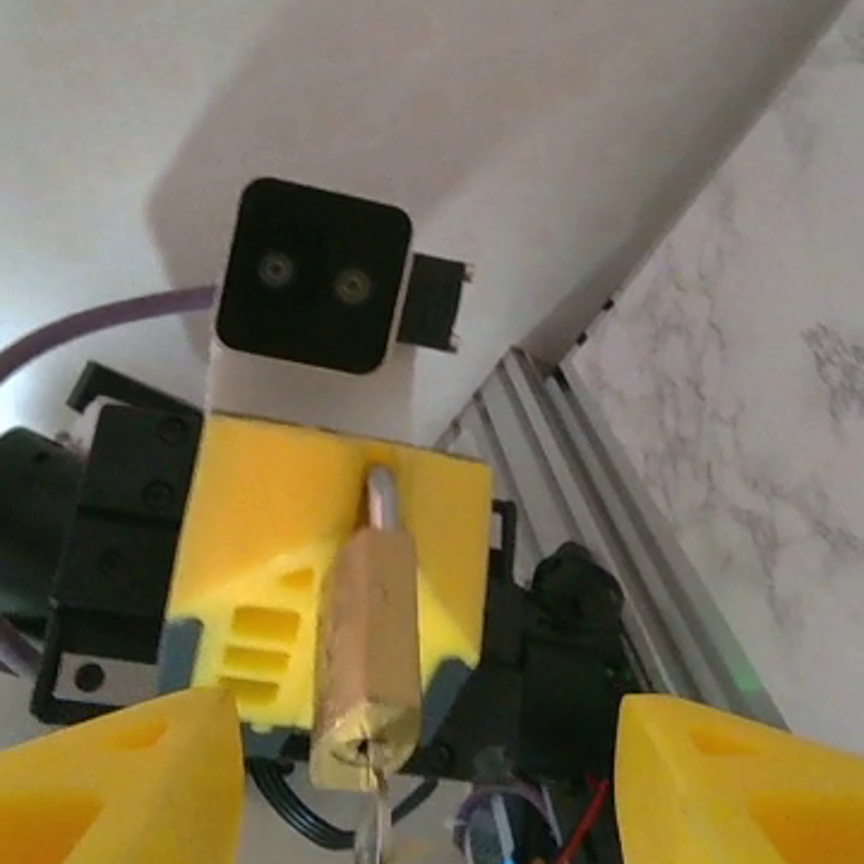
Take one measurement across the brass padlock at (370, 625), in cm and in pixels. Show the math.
True size ≈ 4.1 cm
Endpoints: (362, 787), (379, 466)
Size in pixels = √((379 - 362)² + (787 - 466)²) = 321 px
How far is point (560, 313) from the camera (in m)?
0.694
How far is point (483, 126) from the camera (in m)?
0.616
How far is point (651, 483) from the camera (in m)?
0.490
